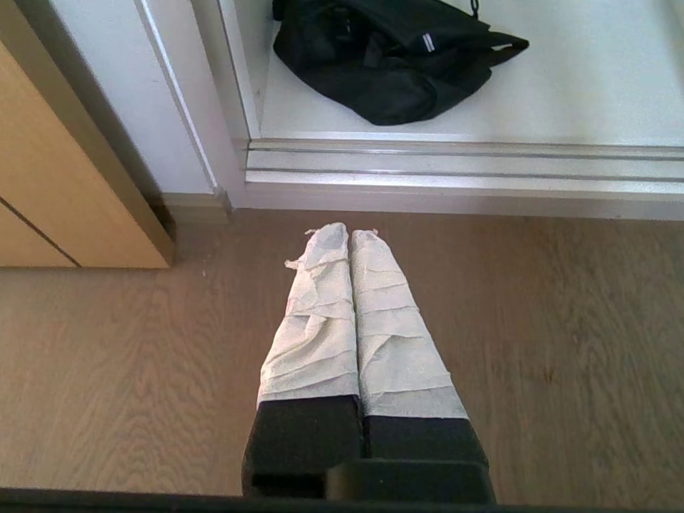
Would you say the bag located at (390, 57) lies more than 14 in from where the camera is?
Yes.
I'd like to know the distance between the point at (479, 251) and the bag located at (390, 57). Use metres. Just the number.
0.351
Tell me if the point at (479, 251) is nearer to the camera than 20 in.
No.
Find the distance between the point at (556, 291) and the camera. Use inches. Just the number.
30.5
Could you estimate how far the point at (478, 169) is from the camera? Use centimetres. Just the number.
78.2
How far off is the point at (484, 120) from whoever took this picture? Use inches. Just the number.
32.4
